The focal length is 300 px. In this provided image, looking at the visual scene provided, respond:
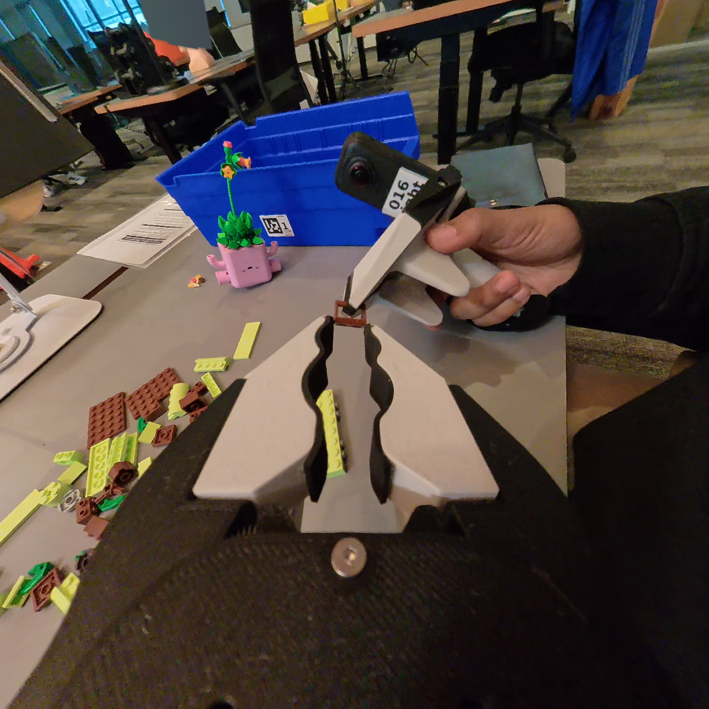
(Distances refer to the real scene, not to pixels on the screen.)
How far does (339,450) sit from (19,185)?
1.393 ft

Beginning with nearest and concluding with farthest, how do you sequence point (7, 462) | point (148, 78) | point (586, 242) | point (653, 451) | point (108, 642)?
point (108, 642) < point (653, 451) < point (586, 242) < point (7, 462) < point (148, 78)

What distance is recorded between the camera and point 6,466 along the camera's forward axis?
0.867 feet

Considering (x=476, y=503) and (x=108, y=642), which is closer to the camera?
(x=108, y=642)

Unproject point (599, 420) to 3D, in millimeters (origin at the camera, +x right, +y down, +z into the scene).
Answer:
(160, 43, 195)

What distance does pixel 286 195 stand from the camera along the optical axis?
340 mm

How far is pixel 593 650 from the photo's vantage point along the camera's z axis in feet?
0.134

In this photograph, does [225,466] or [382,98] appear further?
[382,98]

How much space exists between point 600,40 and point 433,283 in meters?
1.978

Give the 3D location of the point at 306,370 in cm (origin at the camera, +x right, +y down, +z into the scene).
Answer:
(-1.6, 0.6, 10.0)

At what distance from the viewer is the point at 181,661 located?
0.130 feet

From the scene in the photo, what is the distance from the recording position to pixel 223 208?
38.1 cm

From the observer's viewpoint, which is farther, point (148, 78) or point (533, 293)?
point (148, 78)

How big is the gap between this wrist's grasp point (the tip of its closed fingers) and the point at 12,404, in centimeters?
40.4

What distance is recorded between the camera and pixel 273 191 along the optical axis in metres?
0.341

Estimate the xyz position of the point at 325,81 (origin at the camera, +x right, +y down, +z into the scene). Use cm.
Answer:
(-32.2, -306.9, 334.3)

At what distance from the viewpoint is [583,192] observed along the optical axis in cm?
152.5

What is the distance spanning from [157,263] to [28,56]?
582.0 centimetres

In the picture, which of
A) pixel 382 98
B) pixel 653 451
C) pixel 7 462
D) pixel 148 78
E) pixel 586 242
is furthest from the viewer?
pixel 148 78

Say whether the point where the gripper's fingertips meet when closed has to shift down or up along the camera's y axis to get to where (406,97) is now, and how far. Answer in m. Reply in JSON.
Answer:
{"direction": "up", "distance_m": 0.329}

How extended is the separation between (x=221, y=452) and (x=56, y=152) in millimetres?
465

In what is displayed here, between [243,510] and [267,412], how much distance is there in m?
0.028

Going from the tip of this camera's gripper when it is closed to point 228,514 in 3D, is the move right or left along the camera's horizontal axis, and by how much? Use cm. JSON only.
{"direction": "left", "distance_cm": 2.5}

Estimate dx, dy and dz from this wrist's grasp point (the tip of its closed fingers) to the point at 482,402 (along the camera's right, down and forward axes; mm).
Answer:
(93, 49, 64)

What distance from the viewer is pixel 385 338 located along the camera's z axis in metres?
0.119

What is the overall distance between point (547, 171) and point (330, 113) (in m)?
0.318

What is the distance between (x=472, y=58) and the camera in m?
1.619
